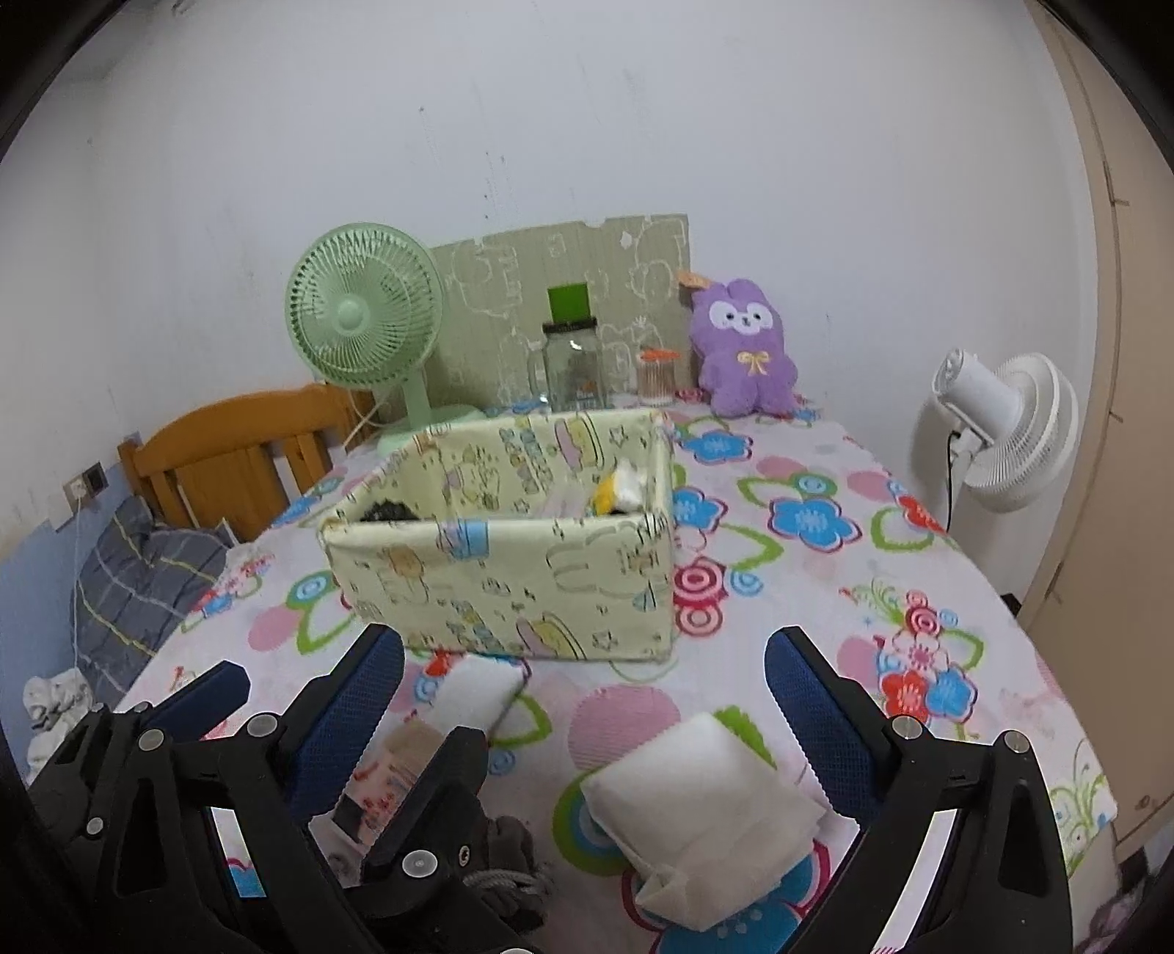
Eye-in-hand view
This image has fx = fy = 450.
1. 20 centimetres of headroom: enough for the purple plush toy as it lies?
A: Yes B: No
A: Yes
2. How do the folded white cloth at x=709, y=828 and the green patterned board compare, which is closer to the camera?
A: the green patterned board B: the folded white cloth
B: the folded white cloth
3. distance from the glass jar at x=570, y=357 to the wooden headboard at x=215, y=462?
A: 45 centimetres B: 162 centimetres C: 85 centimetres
C: 85 centimetres
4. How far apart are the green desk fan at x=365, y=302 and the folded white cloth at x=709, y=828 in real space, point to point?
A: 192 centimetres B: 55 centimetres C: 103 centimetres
B: 55 centimetres
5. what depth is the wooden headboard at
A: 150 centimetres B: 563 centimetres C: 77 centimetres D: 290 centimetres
C: 77 centimetres
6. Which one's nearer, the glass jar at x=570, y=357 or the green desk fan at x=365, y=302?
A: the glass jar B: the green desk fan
B: the green desk fan
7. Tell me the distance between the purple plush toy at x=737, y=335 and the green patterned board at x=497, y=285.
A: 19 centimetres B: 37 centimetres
B: 37 centimetres
